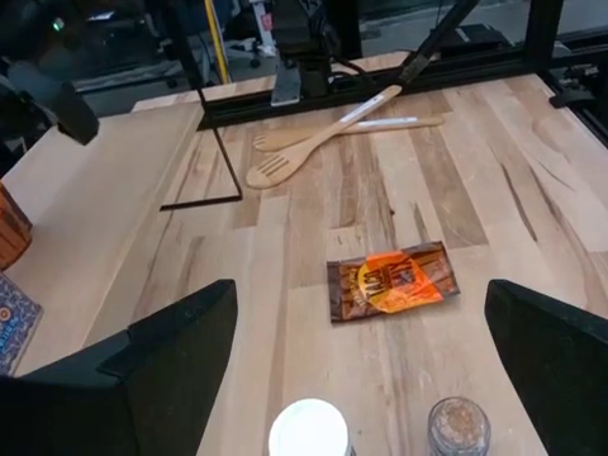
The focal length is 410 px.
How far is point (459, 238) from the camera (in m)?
0.45
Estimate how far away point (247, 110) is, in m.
0.73
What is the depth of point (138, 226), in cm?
32.1
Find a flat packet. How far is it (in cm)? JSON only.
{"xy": [393, 279], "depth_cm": 40.7}
